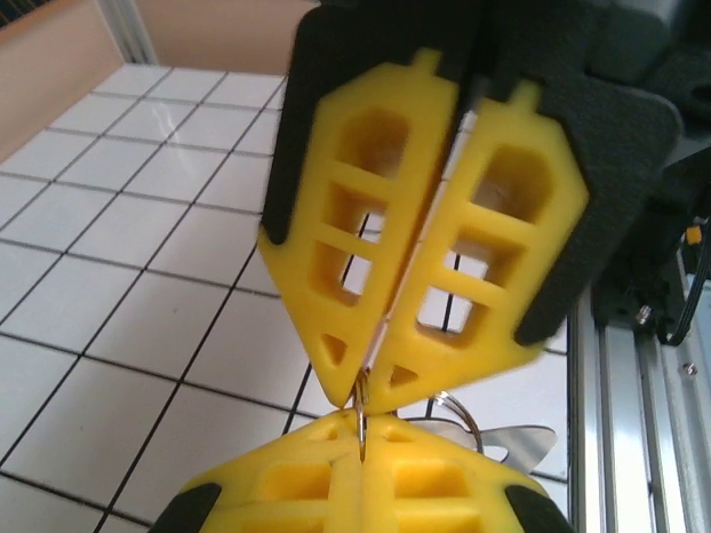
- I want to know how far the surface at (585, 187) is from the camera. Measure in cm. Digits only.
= 6.5
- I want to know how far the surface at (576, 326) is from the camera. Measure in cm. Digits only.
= 37.8
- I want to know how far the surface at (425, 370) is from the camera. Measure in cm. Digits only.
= 8.0
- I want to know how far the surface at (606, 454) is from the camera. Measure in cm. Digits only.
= 31.1
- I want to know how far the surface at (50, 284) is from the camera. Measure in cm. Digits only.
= 44.6
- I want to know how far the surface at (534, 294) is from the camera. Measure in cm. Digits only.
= 7.1
